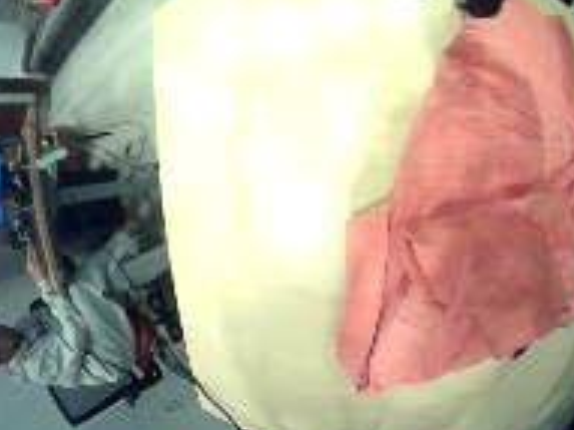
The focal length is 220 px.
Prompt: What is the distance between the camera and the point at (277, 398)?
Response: That's 0.288 m.

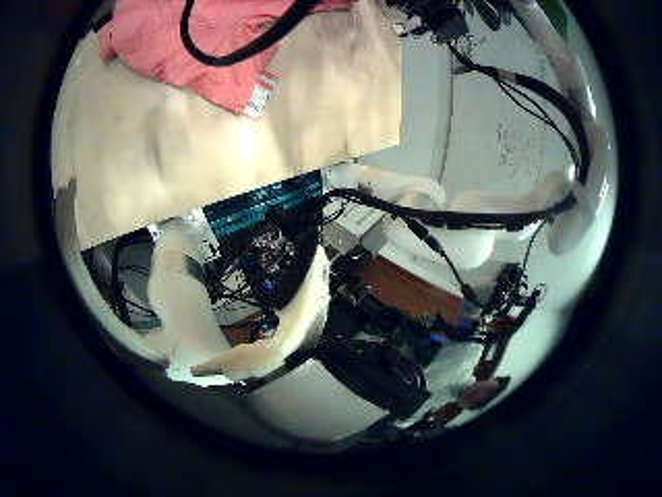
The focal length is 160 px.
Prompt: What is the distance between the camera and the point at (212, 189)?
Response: That's 0.235 m.

